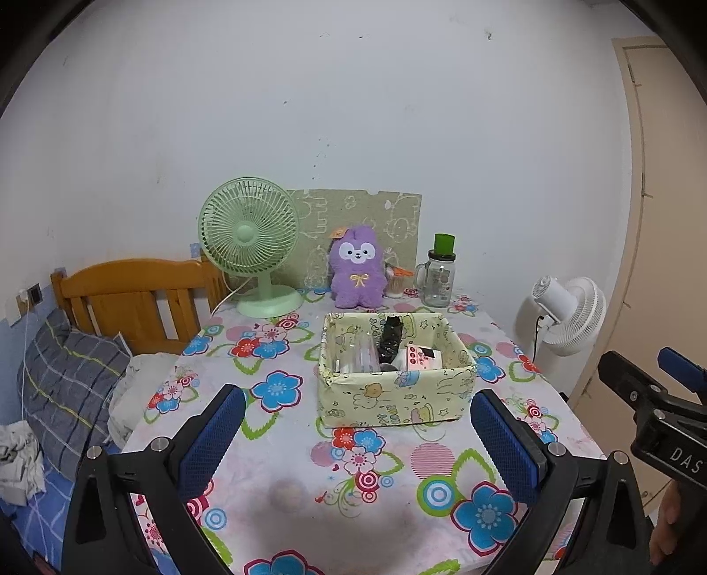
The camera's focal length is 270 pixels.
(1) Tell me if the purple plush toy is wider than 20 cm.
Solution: No.
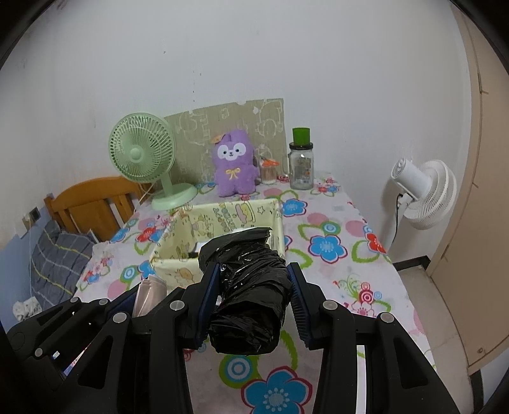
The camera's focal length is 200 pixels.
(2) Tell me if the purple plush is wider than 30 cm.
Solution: No.
